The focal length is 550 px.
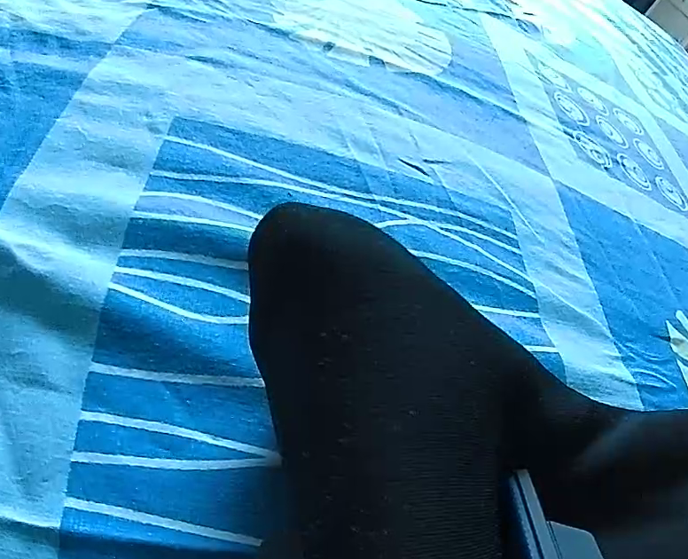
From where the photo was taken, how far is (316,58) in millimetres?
241

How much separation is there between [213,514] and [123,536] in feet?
0.064

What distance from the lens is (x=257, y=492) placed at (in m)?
0.109

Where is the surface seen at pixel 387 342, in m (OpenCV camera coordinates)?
(0.008, 0.012, 0.103)

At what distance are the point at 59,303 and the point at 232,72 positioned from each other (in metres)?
0.127

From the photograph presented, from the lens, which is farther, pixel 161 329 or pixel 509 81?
pixel 509 81

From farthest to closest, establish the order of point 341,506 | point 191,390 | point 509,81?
point 509,81
point 191,390
point 341,506

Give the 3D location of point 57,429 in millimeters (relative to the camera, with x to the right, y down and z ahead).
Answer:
(-61, 29, 100)

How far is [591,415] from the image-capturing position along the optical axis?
0.139 meters

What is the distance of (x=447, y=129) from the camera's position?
242 mm

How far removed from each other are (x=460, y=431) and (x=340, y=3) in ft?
0.925

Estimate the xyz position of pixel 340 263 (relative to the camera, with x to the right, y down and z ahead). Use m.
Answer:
(-0.001, -0.003, 0.111)

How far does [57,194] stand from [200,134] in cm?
5.5

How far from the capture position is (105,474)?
9.9 centimetres

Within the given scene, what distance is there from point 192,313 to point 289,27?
182mm

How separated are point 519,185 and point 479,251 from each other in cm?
6.5

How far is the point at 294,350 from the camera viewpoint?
10.6cm

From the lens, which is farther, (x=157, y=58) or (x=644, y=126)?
(x=644, y=126)

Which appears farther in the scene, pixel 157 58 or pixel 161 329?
pixel 157 58

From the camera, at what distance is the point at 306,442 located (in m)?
0.096

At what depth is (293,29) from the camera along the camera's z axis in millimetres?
253

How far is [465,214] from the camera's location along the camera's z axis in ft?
0.668

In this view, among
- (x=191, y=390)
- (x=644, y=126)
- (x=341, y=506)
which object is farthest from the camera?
(x=644, y=126)
